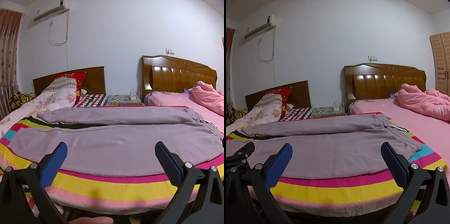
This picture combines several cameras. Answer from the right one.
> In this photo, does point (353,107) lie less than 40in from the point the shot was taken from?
No
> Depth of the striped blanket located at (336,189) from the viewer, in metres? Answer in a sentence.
The estimated depth of the striped blanket located at (336,189) from the camera is 0.179m.
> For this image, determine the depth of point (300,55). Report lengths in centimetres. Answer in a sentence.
The z-distance from the camera to point (300,55) is 153.5cm.
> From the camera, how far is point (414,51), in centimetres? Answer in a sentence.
Along the camera's viewing axis, point (414,51) is 156.7cm out.
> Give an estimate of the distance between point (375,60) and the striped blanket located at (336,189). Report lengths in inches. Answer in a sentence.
The vector from point (375,60) to the striped blanket located at (336,189) has a length of 75.8in.
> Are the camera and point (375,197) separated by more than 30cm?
No
